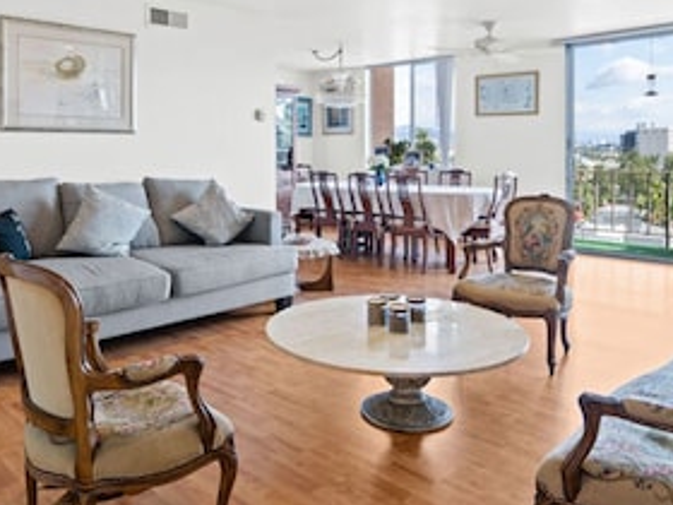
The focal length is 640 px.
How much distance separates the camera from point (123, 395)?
218 centimetres

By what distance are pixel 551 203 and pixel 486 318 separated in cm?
142

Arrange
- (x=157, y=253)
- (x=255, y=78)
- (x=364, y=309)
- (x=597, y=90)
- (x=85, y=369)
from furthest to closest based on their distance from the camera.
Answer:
(x=597, y=90) > (x=255, y=78) > (x=157, y=253) > (x=364, y=309) > (x=85, y=369)

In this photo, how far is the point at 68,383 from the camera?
175 cm

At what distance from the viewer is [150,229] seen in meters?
4.56

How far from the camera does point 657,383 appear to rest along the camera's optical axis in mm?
2328

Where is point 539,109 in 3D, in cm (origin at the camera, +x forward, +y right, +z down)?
(764, 238, -174)

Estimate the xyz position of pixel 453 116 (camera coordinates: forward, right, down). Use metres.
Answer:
(8.81, 1.57, -1.92)

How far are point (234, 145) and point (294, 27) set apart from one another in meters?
1.69

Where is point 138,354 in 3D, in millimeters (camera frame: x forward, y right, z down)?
(3856, -1184, 576)

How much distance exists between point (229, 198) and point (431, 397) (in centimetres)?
251

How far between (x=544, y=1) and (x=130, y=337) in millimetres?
4238

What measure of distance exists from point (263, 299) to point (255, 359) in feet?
2.87

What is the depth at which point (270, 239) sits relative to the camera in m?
4.77

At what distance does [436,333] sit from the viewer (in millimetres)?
2825

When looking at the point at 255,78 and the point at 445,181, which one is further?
the point at 445,181

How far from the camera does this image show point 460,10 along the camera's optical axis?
570 centimetres

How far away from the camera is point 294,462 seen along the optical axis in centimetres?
265

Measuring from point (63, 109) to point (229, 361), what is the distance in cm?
220

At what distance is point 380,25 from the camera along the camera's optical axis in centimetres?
635

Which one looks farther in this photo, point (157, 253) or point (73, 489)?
point (157, 253)

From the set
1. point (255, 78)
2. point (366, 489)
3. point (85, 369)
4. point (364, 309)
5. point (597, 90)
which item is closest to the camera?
point (85, 369)

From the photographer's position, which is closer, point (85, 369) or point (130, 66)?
point (85, 369)
